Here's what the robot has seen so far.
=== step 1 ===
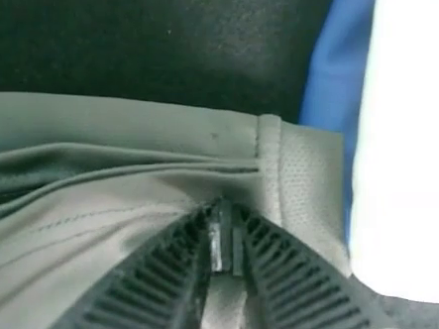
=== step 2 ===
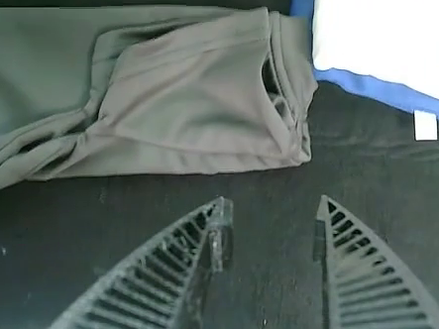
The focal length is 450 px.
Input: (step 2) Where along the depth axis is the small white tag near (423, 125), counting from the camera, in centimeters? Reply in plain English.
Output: The small white tag near (423, 125) sits about 29.0cm away.
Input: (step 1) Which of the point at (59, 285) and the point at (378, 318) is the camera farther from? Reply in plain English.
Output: The point at (59, 285) sits farther back.
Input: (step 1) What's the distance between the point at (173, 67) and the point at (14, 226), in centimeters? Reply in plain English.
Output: It comes to 7.0cm.
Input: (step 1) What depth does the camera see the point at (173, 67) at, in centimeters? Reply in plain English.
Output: It's roughly 15.5cm from the lens.
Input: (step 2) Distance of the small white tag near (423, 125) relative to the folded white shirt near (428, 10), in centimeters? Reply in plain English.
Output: About 7.7cm, straight-line.
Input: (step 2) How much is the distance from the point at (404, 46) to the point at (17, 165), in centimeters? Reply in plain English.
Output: I'd say 24.6cm.
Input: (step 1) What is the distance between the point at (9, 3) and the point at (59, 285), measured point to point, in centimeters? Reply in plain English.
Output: Close to 9.3cm.
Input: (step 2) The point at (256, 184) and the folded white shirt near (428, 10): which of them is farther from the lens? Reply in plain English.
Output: The point at (256, 184) is more distant.
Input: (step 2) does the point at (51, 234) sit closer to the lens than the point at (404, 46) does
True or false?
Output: False
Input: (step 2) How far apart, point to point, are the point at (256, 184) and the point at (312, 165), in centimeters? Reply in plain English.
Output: roughly 4.2cm
